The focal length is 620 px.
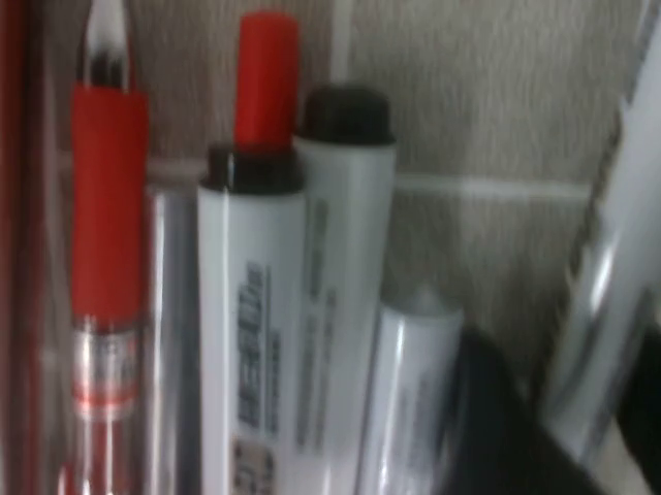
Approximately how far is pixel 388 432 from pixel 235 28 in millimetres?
75

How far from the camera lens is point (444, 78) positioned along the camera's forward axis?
0.111 metres

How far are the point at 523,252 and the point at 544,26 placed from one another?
0.041 meters

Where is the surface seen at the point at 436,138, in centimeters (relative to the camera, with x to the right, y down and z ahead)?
(2.1, -2.1, 11.4)

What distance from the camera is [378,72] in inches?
4.36

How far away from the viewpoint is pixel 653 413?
0.105m

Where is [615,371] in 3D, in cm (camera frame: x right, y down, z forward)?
(4.8, 1.9, 10.3)

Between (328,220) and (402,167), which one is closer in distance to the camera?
(328,220)

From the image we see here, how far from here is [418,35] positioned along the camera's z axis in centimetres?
10.9

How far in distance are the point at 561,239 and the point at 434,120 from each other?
34mm

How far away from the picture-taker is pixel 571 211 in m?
0.118

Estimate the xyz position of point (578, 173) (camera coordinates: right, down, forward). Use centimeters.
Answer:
(4.7, -1.5, 11.5)

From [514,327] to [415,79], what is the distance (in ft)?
0.173

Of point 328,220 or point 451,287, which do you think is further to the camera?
point 451,287

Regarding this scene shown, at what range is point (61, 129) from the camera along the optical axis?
0.381ft

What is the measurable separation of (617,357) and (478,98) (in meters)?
0.050

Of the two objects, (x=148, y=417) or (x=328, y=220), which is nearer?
(x=328, y=220)

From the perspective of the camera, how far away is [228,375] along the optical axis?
0.095 meters

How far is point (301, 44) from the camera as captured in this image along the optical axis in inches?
4.32

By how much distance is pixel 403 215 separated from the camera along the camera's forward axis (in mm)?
119

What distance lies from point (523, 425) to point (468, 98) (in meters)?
0.059
